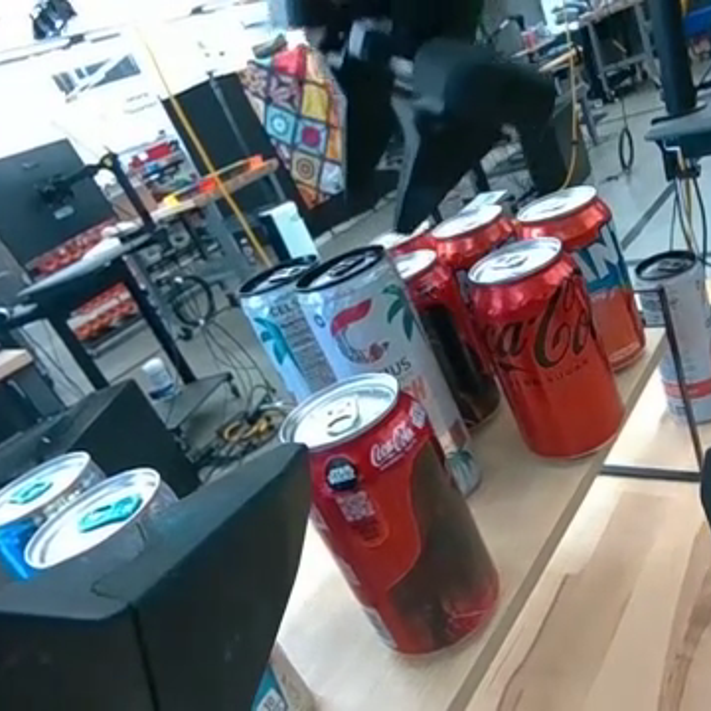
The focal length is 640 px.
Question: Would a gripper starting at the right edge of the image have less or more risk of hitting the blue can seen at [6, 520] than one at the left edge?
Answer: less

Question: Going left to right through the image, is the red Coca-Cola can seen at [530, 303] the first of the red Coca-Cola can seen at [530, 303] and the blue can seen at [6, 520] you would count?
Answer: no

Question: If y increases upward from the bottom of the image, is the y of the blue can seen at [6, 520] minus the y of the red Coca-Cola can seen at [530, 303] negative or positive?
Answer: negative

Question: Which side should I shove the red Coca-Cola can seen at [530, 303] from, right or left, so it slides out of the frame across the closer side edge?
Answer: left

